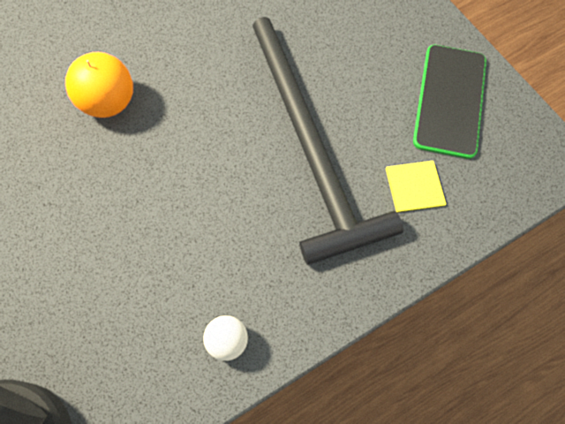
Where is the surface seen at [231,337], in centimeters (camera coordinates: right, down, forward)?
(-4.8, 12.0, 50.7)

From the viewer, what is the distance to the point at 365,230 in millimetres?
565

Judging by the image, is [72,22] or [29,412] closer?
[29,412]

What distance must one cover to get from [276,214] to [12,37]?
42.4 centimetres

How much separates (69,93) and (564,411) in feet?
3.710

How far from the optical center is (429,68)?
2.195ft

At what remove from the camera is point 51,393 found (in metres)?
0.515

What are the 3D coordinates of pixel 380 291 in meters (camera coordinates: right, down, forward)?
(0.104, 0.085, 0.567)

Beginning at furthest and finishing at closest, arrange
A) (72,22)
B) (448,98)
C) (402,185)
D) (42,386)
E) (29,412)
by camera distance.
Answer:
(72,22) > (448,98) > (402,185) > (42,386) > (29,412)

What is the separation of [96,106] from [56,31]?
17.3 centimetres

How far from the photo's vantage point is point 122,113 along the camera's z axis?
0.650 m

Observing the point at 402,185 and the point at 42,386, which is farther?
the point at 402,185

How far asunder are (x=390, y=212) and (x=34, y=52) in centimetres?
49.2

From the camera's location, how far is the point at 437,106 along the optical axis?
0.648 metres

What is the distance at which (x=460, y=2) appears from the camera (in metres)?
1.553

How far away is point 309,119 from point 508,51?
1.106 meters

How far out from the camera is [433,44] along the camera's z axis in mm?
694

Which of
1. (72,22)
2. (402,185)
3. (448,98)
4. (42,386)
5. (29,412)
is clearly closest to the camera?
(29,412)

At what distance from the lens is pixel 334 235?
56.4cm

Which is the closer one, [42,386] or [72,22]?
[42,386]

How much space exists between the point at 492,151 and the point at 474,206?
0.077m

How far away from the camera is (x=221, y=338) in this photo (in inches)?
19.89

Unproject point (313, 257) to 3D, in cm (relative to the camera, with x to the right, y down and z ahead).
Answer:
(3.3, 4.8, 55.9)
